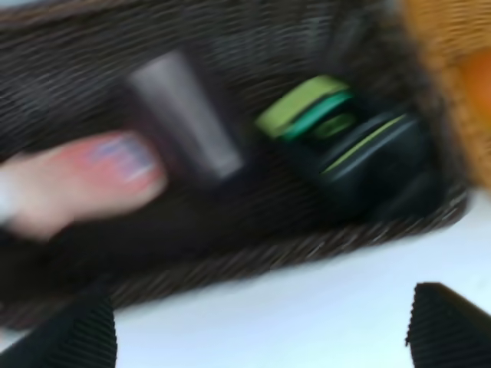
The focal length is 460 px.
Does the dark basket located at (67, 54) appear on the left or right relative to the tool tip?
Hmm, left.
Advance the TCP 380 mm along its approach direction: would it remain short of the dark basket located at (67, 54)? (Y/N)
N
